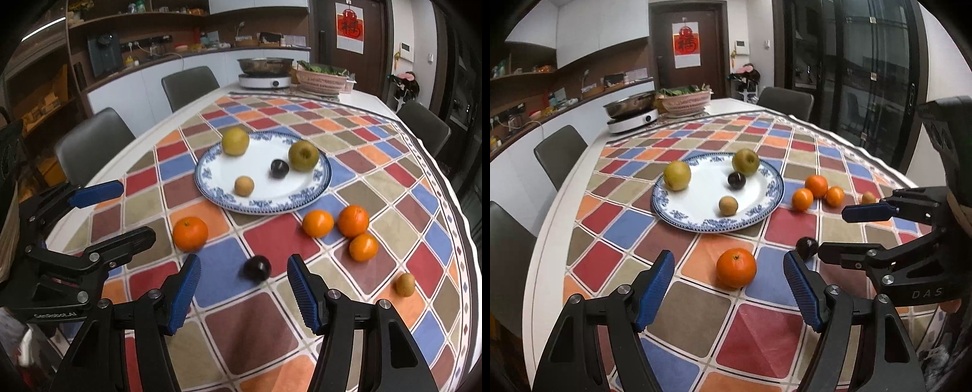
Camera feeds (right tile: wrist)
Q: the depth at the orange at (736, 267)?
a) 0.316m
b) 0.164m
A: b) 0.164m
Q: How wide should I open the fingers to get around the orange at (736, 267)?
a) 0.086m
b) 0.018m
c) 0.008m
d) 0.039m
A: d) 0.039m
